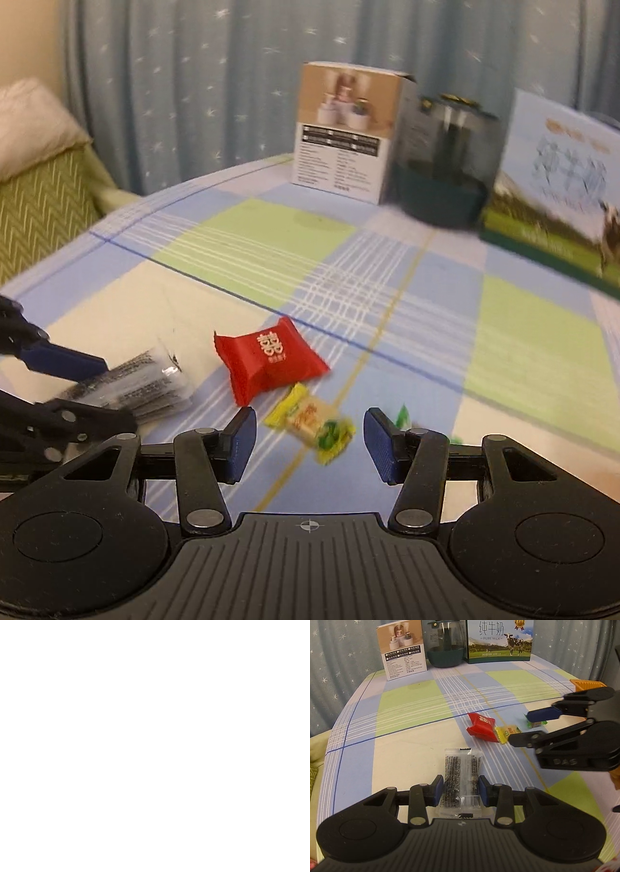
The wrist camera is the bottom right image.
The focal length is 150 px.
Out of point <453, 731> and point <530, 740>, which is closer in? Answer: Going with point <530, 740>.
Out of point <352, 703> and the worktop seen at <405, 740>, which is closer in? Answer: Going with the worktop seen at <405, 740>.
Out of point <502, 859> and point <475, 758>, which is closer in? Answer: Going with point <502, 859>.
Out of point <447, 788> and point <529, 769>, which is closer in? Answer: Going with point <447, 788>.
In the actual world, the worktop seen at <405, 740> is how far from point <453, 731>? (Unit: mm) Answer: Around 80 mm, point to point.
